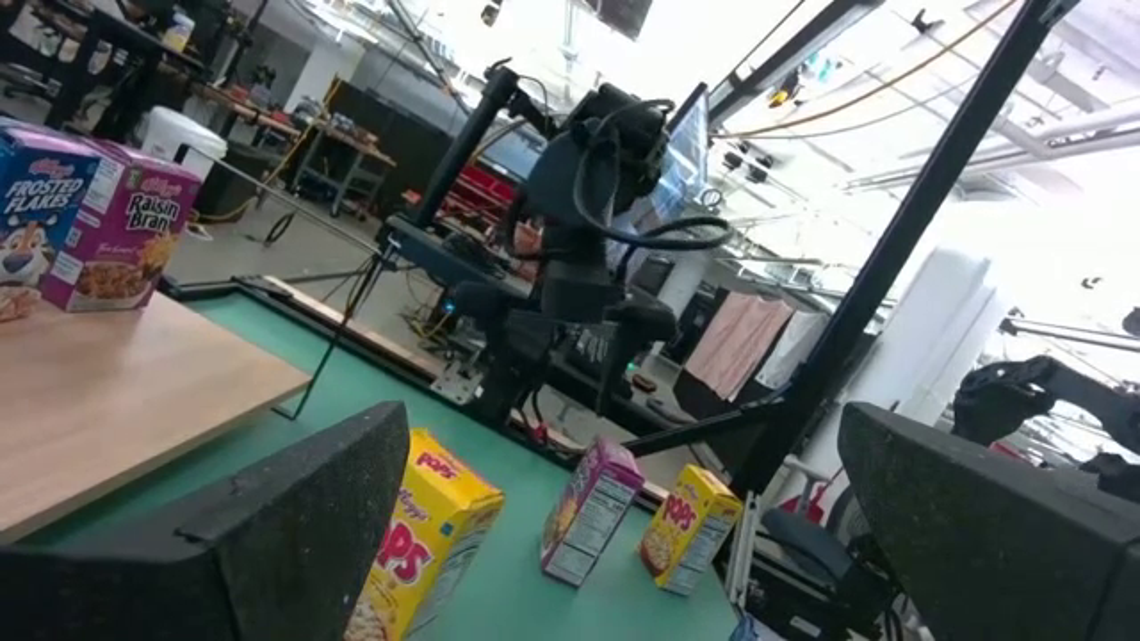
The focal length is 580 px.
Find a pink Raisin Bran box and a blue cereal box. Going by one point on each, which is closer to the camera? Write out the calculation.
Pink Raisin Bran box: pixel (113, 259), depth ≈ 43.0 cm
Blue cereal box: pixel (48, 162), depth ≈ 34.8 cm
Compare the depths: 34.8 < 43.0
Answer: blue cereal box
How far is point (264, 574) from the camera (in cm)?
6.6
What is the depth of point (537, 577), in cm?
49.7
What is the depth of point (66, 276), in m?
0.413
